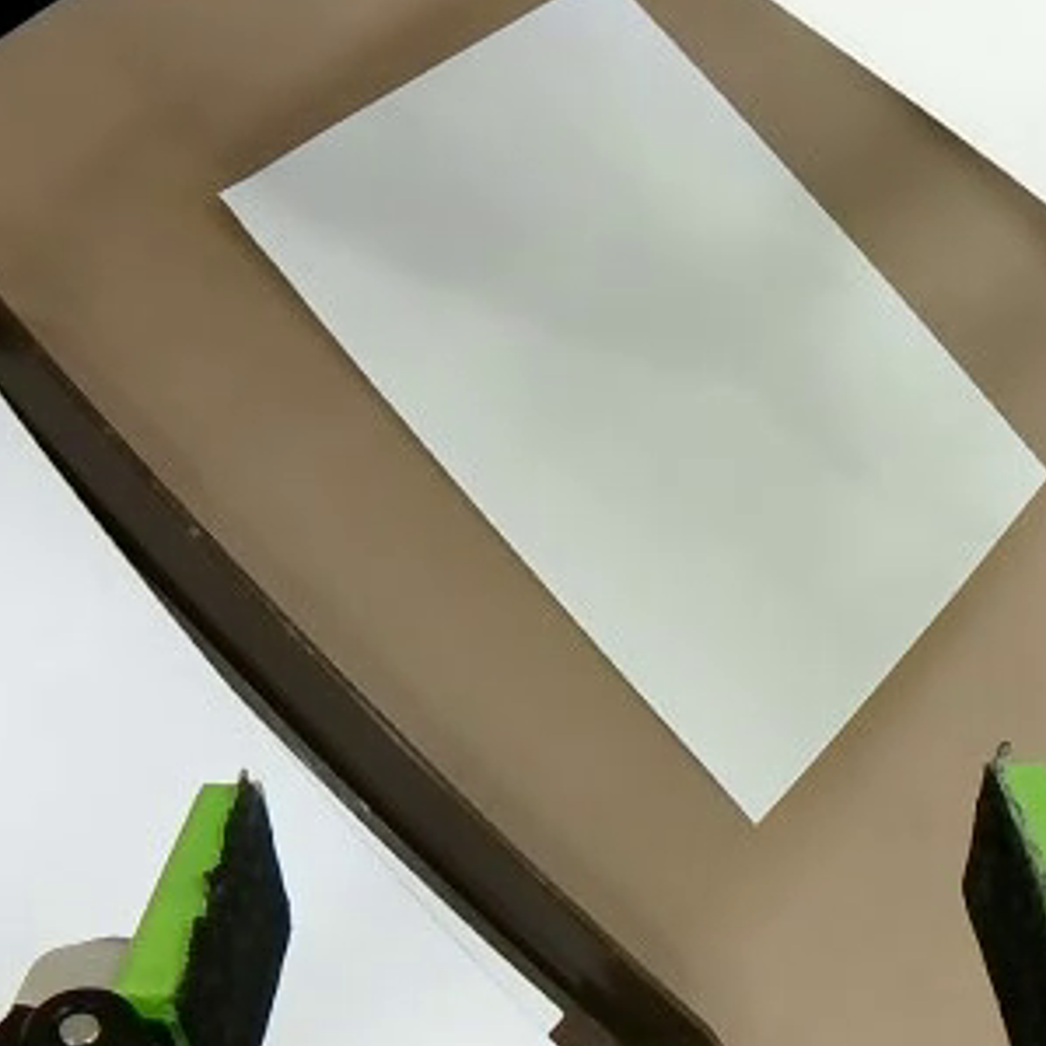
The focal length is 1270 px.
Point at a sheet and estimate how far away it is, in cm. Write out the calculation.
Pixel: (575, 271)
Edge pixels: (413, 82), (904, 652)
Apparent span = sqrt((904 - 413)^2 + (652 - 82)^2) = 752 px
True span: about 29.4 cm
Distance = focal length * true span / apparent span = 1270 * 29.4 / 752 = 49.7 cm
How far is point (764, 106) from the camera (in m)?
0.55
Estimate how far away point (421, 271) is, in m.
0.46
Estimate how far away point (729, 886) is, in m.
0.42
